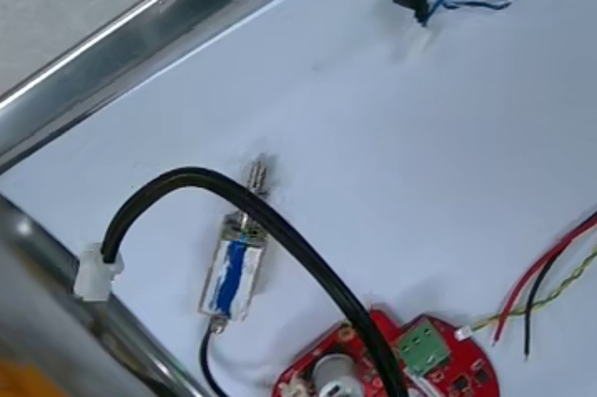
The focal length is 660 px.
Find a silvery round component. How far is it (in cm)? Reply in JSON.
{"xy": [330, 377], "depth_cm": 22.2}
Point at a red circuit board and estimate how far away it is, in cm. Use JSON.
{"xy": [464, 381], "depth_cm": 24.9}
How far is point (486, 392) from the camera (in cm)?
25.5
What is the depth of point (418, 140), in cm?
21.2
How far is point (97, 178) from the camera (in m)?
0.204
